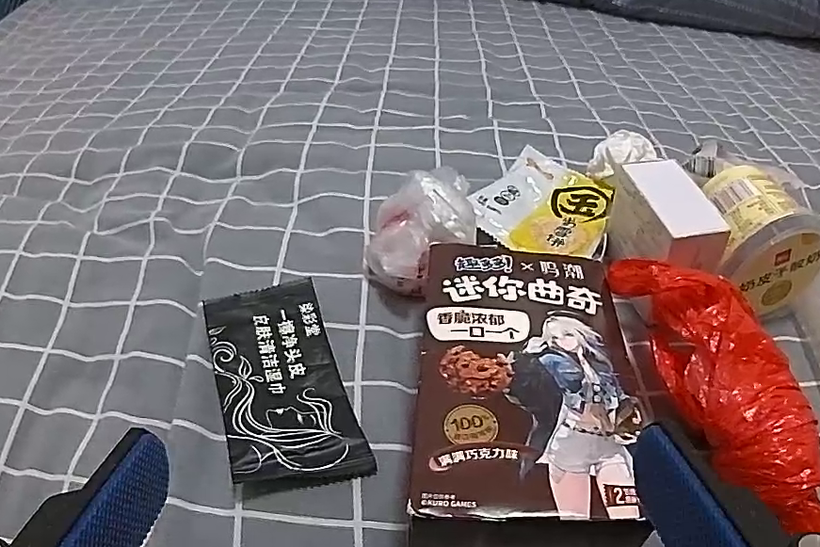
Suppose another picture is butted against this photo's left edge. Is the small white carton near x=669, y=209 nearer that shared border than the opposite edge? No.
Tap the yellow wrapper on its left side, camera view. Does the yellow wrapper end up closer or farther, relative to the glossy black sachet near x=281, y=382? Farther.
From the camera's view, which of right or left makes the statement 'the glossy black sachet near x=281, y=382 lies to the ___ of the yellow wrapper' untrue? Right.
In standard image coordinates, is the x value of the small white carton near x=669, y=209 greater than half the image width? Yes.
